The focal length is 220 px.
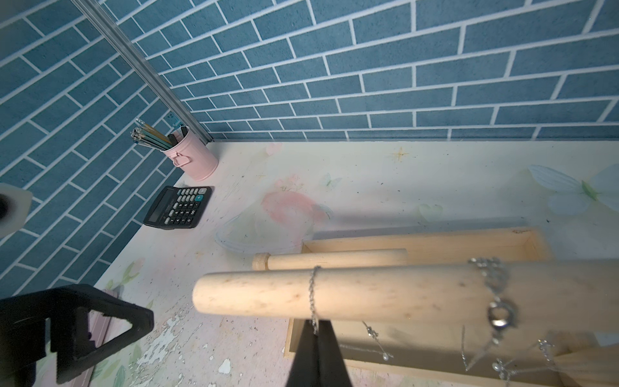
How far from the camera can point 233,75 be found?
0.530 metres

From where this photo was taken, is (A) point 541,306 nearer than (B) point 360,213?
Yes

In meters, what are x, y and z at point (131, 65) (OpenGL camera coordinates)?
(-0.508, 0.354, -0.609)

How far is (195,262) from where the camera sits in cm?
47.2

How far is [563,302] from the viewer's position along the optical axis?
0.196ft

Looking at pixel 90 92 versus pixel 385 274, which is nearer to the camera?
pixel 385 274

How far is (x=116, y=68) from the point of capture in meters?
0.587

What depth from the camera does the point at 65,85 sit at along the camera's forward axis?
0.514 meters

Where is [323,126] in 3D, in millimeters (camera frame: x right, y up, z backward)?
(29, 173, -549)

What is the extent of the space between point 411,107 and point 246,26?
0.353 metres

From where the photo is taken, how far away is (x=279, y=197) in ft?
1.612

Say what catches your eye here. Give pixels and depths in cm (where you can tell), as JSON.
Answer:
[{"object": "dowel bar", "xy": [386, 294], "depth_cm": 7.6}, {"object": "ring clasp", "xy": [498, 315]}, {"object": "thin silver necklace", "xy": [311, 291]}]

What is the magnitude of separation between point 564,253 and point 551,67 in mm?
232

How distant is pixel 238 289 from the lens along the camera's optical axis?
9.5cm

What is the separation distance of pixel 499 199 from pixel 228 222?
0.510 m

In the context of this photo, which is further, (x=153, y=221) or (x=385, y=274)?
(x=153, y=221)

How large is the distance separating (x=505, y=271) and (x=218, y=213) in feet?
1.812

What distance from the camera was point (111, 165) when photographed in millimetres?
603
